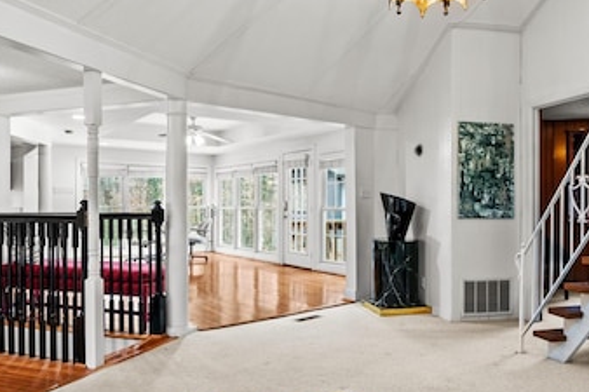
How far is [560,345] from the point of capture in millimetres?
3822

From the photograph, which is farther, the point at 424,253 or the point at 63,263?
the point at 424,253

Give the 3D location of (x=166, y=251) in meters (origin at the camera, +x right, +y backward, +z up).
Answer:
(-1.08, -4.67, -0.47)

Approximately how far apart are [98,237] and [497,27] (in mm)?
3987

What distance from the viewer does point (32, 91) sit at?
5712mm

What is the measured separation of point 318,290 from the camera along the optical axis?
703 cm

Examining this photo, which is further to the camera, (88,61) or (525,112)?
(525,112)

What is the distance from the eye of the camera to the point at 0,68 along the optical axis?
16.0 ft

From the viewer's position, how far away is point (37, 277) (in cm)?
440

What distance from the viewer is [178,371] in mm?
3694

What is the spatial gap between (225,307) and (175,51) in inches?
111

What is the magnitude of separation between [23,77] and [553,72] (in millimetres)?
4836

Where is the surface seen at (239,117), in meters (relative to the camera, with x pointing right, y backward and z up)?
(-0.71, -7.26, 1.03)

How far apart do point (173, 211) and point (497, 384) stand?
280 centimetres

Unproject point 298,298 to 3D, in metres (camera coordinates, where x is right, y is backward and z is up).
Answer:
(0.06, -6.42, -1.21)

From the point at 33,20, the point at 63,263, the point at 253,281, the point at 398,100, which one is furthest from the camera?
the point at 253,281

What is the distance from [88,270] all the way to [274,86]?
8.11 feet

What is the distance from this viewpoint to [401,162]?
6095 mm

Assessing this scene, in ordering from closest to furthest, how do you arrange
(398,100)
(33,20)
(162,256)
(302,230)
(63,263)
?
(33,20)
(63,263)
(162,256)
(398,100)
(302,230)

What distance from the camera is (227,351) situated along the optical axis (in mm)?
4199

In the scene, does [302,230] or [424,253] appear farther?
[302,230]

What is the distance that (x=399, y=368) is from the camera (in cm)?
376

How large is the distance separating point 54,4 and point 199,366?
2490 millimetres
